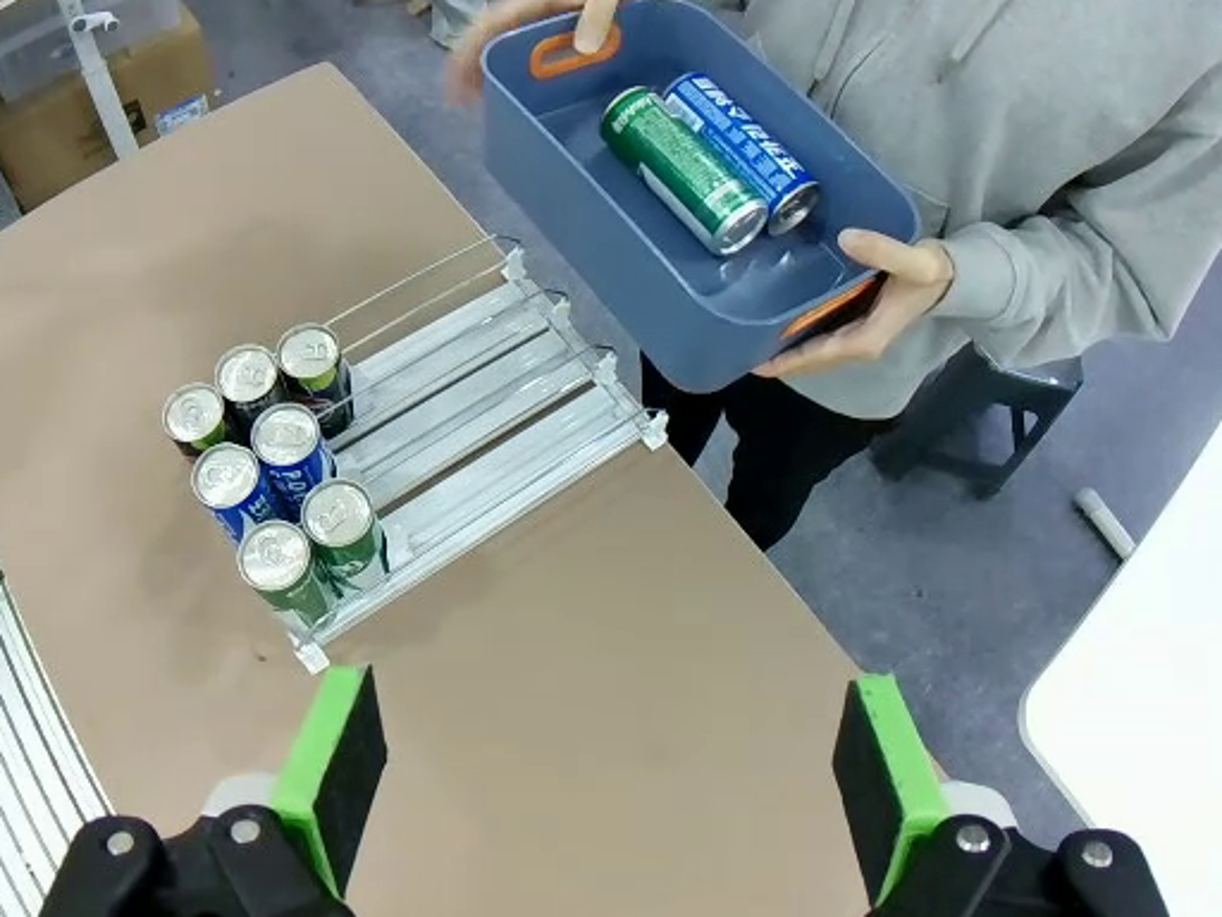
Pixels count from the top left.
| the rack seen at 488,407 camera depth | 784 mm |
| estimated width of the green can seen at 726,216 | 51 mm |
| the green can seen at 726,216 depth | 571 mm |
